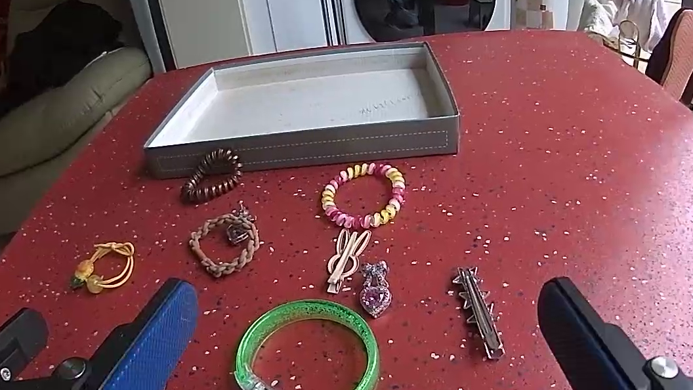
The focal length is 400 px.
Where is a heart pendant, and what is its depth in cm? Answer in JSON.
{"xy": [375, 288], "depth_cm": 22.5}
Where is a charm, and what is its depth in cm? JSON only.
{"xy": [224, 236], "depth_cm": 28.7}
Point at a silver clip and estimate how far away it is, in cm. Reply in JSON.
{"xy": [477, 312], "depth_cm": 20.4}
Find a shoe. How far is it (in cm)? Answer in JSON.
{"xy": [682, 56], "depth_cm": 66.2}
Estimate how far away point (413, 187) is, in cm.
31.3
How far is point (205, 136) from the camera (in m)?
0.418
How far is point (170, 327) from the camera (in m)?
0.090
